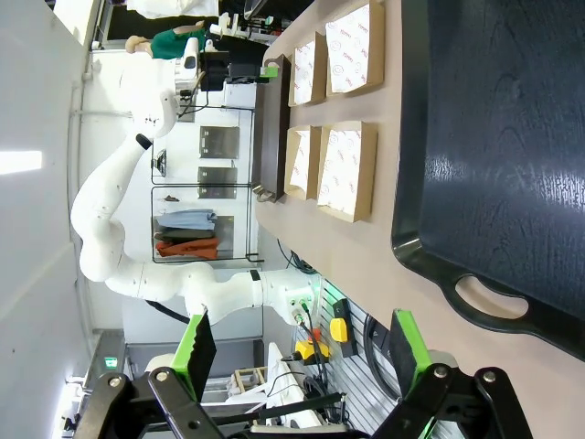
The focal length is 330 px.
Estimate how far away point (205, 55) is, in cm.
61.8
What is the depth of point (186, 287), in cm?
88.6
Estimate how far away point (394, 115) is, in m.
0.398
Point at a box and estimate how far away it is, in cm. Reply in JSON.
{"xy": [348, 142], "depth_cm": 48.0}
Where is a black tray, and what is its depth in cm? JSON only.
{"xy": [490, 206], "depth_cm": 26.6}
